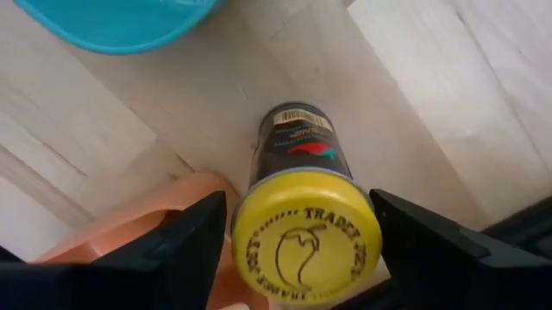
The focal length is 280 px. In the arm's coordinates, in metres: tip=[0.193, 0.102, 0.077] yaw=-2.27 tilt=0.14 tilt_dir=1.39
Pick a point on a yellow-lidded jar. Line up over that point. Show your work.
Yellow-lidded jar: pixel (301, 214)
Going straight down, the gripper lands at: (300, 202)
Offset right in the image ~ 0.000 m
Offset up in the image ~ 0.012 m (measured parallel to the ground, though from here the point appears below the landing spot)
Image right, in the arm's axes = (cos(yaw), sin(yaw)) = (cos(-2.27), sin(-2.27)) = (-0.644, -0.765)
Image up, in the arm's axes = (-sin(yaw), cos(yaw)) = (0.765, -0.644)
Move = offset right * image right + offset up * image up = 0.000 * (-0.644, -0.765) + 0.012 * (0.765, -0.644) = (0.009, -0.008) m
Target = tip + move = (0.193, 0.102) + (0.009, -0.008) = (0.202, 0.094) m
Distance to move = sqrt(0.009**2 + (-0.008)**2) = 0.012 m
Lined up already (within 0.02 m)? 0.012 < 0.02, so yes
